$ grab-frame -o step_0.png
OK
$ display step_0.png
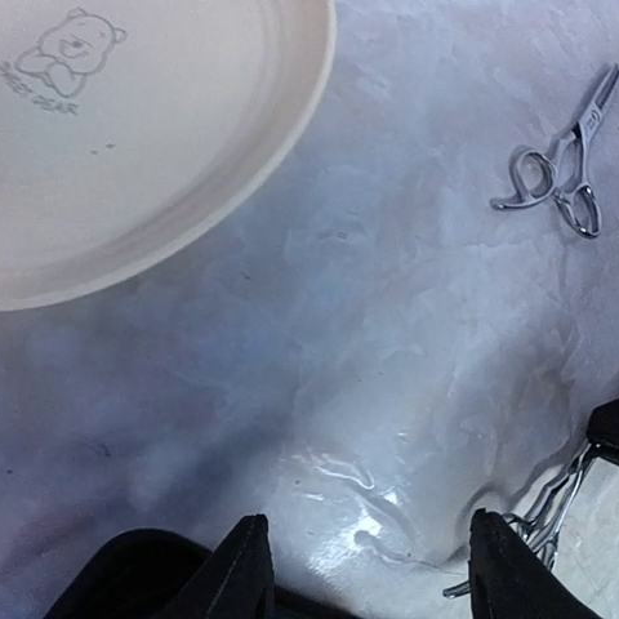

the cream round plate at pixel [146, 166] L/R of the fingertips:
left
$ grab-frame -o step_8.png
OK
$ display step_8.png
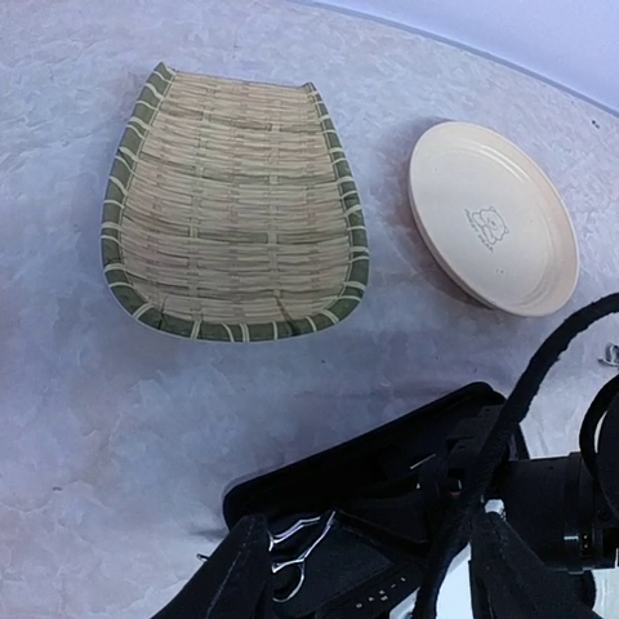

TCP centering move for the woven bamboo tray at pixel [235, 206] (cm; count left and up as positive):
8.9, 1.9
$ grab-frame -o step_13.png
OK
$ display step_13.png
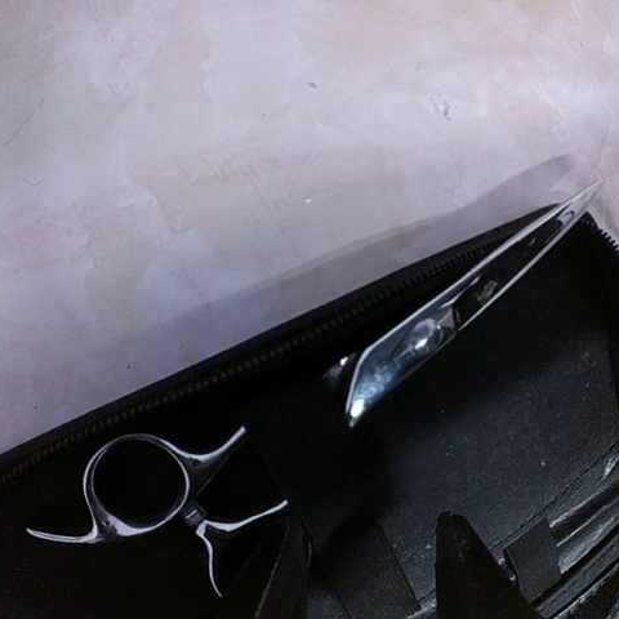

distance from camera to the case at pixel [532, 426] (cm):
12.5
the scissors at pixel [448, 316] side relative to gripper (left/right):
right
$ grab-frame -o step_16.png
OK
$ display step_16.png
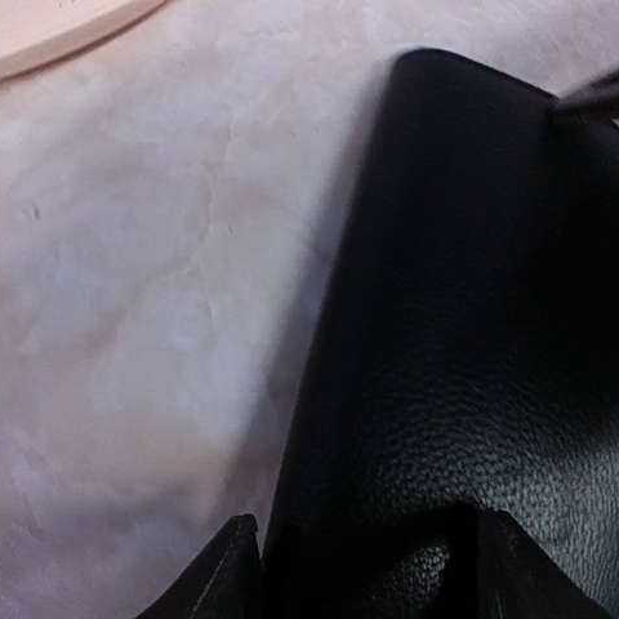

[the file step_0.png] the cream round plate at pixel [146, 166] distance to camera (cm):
13.3
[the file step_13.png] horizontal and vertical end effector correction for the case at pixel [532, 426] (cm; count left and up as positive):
-4.8, 0.1
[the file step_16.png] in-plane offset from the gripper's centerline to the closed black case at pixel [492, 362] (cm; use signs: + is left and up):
-3.3, 2.2
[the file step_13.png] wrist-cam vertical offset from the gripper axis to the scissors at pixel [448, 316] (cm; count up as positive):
3.9
